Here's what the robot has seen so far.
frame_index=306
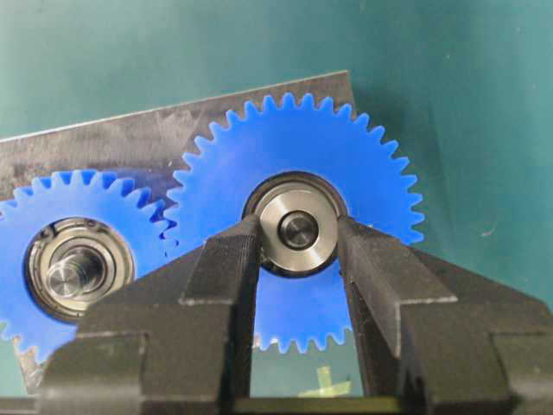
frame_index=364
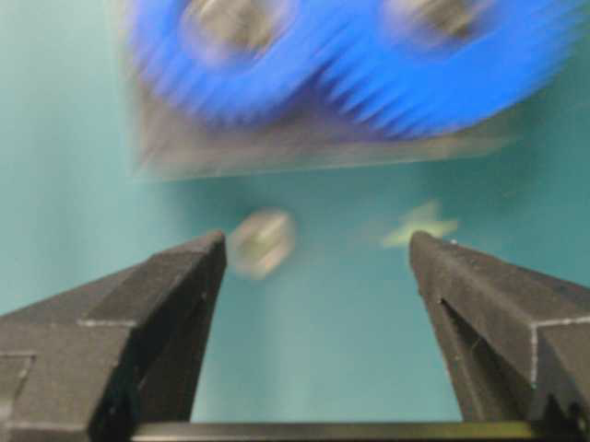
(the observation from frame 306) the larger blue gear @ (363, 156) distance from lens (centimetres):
17.8
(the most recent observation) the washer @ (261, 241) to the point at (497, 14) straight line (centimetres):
12.2
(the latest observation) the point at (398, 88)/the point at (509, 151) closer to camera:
point at (398, 88)
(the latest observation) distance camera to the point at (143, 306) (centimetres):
10.0
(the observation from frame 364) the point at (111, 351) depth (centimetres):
8.5
